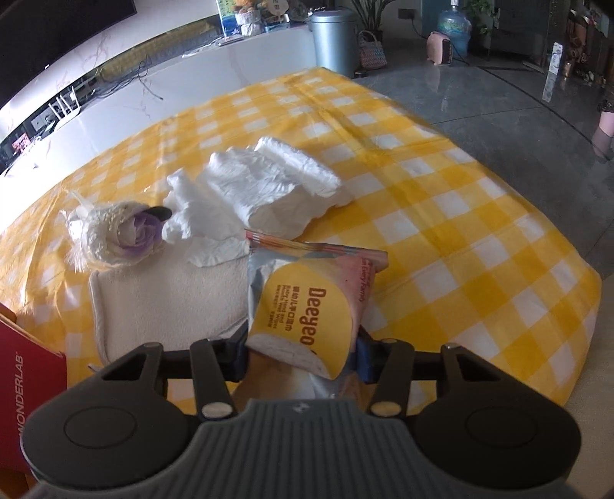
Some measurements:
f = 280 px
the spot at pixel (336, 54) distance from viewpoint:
121.4 centimeters
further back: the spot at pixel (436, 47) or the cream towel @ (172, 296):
the spot at pixel (436, 47)
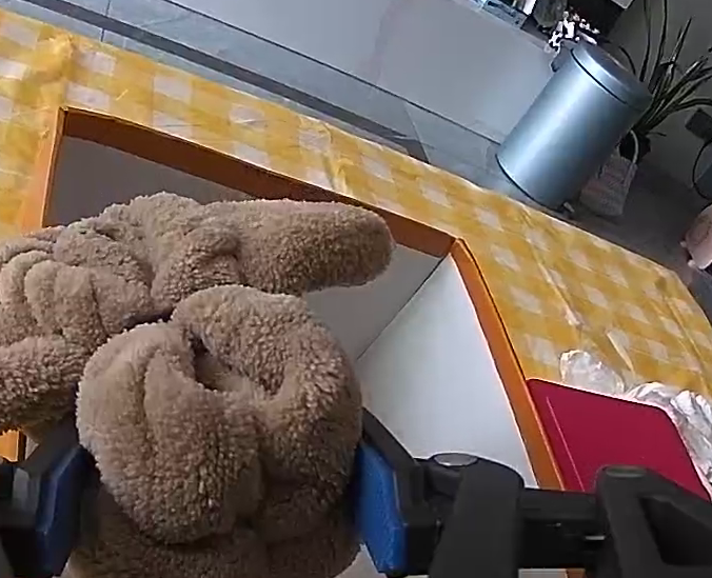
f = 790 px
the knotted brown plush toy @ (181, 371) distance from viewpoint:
12.3 centimeters
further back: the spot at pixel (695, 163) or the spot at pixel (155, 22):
the spot at pixel (695, 163)
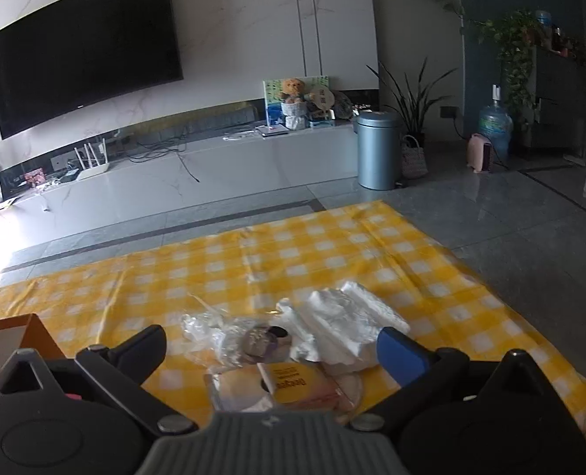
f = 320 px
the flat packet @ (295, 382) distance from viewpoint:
27.9 centimeters
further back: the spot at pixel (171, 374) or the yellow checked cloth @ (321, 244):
the yellow checked cloth @ (321, 244)
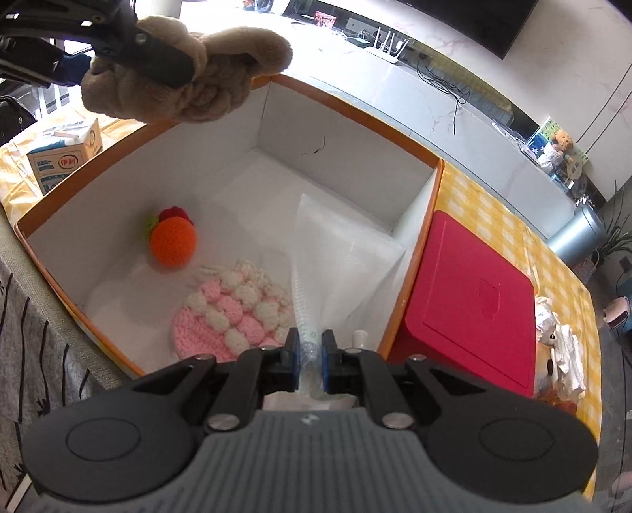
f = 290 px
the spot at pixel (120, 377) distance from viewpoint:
17.8 centimeters
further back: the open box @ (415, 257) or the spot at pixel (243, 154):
the spot at pixel (243, 154)
